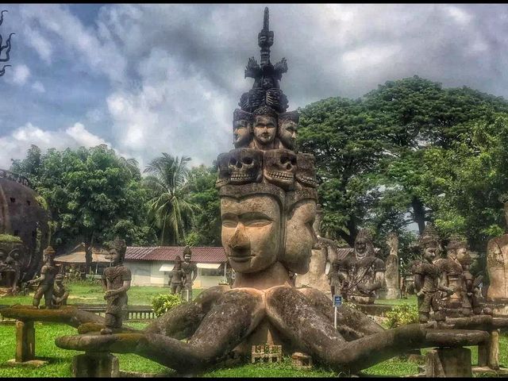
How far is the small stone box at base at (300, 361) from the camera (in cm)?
870.3
